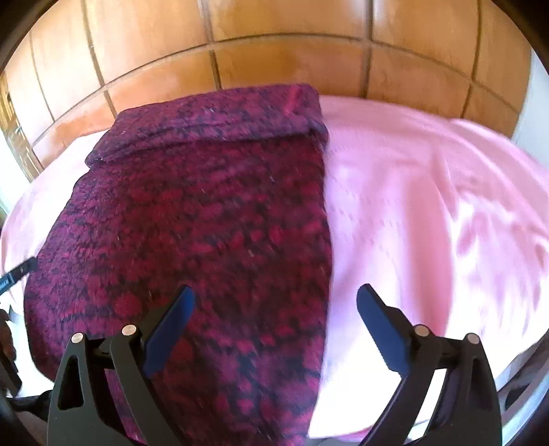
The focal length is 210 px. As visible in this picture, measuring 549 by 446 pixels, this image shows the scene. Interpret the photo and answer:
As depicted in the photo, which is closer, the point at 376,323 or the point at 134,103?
the point at 376,323

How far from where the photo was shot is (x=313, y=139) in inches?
8.65

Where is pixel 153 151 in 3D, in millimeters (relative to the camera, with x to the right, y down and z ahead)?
(-170, -109, 251)

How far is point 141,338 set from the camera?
62 mm

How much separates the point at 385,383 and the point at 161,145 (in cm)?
35.2

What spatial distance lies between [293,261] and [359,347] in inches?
2.88

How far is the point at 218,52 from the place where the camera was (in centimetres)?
39.4

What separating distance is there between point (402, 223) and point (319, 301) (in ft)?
0.378

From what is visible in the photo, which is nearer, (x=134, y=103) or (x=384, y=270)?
(x=384, y=270)

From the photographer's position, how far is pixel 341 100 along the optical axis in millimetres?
395

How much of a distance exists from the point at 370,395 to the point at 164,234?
0.642ft

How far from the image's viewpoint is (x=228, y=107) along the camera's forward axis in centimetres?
23.5

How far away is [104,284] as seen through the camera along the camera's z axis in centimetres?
13.0

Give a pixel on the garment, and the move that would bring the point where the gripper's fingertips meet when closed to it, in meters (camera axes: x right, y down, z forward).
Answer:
(206, 223), offset (-0.055, -0.041, 0.036)

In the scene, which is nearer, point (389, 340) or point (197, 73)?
point (389, 340)

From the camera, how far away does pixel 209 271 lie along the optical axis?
0.138m

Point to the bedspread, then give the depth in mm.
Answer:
[429,206], 177 mm

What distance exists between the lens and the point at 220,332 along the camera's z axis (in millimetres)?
112

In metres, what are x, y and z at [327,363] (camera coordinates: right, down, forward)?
(0.033, 0.082, 0.107)
